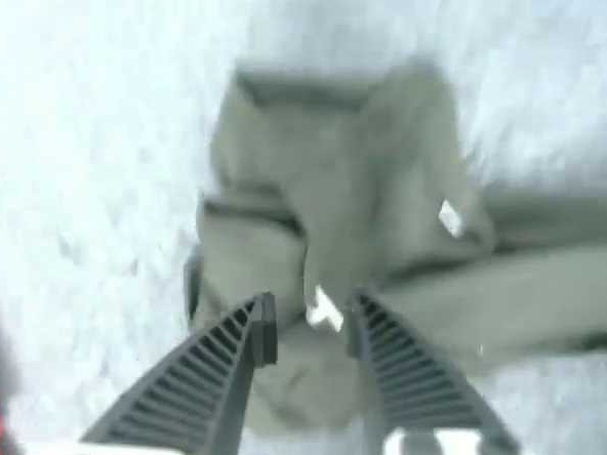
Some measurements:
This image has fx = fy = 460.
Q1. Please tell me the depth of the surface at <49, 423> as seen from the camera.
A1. Somewhere near 264 mm.

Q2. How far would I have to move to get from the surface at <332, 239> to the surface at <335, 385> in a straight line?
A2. Just about 83 mm.

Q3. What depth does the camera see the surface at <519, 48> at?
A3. Roughly 261 mm.

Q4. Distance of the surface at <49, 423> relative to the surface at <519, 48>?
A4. Roughly 340 mm in a straight line.

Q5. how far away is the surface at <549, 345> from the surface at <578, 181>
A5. approx 93 mm

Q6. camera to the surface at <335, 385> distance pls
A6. Estimated at 259 mm.

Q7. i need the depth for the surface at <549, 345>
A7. I'd say 254 mm.

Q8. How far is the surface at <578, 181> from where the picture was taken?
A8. Maybe 261 mm.

